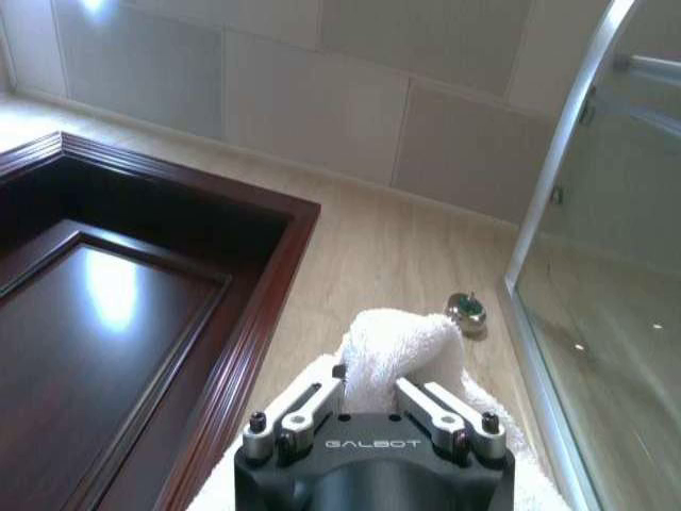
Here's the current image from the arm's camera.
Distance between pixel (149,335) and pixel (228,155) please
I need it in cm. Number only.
61.3

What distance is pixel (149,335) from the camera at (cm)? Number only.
77.7

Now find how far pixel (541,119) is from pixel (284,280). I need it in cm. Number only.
89.0

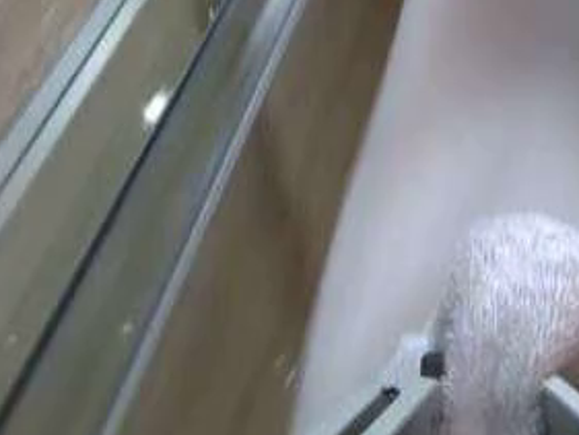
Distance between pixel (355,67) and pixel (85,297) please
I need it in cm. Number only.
102.0

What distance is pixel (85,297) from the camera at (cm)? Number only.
54.1

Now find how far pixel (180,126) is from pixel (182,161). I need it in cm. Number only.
3.0

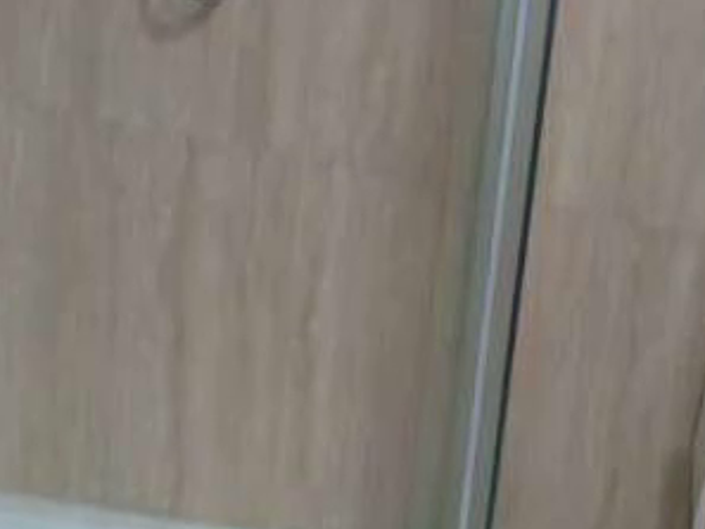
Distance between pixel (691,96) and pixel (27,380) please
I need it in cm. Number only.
104.1

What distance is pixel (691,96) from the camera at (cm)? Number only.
115.5

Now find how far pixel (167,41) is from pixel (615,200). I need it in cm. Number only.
68.0

